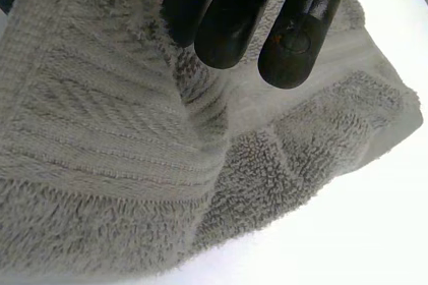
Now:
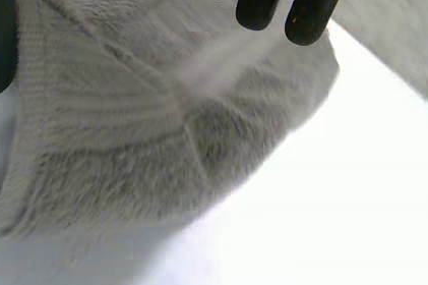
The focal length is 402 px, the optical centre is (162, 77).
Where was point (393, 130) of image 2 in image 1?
out of view
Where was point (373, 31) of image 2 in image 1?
out of view
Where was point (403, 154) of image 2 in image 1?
out of view
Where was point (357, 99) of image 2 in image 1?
out of view
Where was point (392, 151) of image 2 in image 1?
out of view
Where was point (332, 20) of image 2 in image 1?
out of view
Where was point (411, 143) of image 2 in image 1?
out of view
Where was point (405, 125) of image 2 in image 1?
out of view
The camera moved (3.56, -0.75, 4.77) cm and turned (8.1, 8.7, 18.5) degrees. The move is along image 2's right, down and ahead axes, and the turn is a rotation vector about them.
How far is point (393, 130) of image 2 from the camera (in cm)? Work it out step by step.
Same point in image 1: out of view, so can't triangulate
Estimated depth ~ 43.7 cm
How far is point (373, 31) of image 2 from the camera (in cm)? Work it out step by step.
Same point in image 1: out of view, so can't triangulate
Estimated depth ~ 58.4 cm
